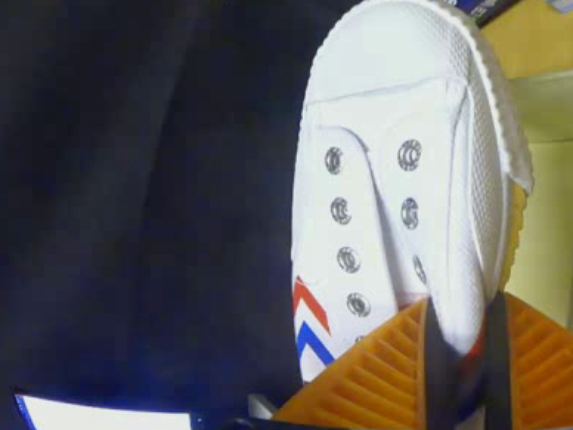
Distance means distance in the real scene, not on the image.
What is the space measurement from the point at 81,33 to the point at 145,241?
1.586 feet

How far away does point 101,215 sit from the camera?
920mm

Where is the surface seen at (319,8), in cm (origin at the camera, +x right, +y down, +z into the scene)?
(5.3, -53.3, 101.8)

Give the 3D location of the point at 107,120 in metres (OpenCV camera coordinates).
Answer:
(-0.371, -0.185, 0.916)

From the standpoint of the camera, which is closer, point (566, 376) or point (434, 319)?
point (566, 376)

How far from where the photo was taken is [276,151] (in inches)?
40.00

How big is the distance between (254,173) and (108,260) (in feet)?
1.224

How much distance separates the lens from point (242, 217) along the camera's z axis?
100.2 centimetres

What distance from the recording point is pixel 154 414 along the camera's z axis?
901 millimetres

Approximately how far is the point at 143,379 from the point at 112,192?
42.8 centimetres

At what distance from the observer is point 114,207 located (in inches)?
36.49

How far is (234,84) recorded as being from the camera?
984mm

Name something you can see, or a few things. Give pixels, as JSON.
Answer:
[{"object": "white shoe", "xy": [399, 163]}]

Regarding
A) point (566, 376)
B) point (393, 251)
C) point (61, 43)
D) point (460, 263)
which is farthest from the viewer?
point (61, 43)

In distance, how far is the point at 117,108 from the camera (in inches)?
36.26

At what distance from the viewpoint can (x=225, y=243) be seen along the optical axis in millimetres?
994

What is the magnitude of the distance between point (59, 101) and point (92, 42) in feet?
0.494

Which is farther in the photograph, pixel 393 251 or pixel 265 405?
pixel 265 405
